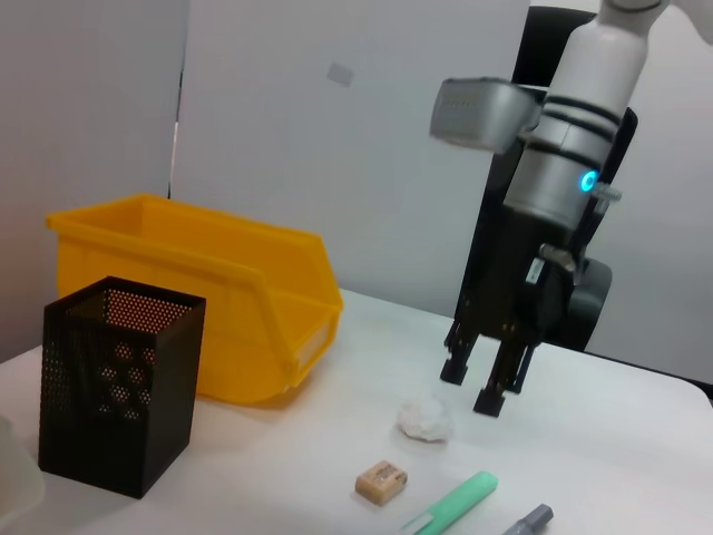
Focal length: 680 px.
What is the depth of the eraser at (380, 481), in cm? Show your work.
True size ≈ 2.4 cm
Endpoints: (368, 469), (394, 495)
Size in the image = √((394 − 368)² + (495 − 469)²) = 37 px
Distance = focal length × true size / size in the image = 680 × 2.4 / 37 = 44.1 cm
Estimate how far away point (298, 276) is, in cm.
61.9
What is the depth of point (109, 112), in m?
0.704
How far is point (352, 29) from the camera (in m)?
0.800
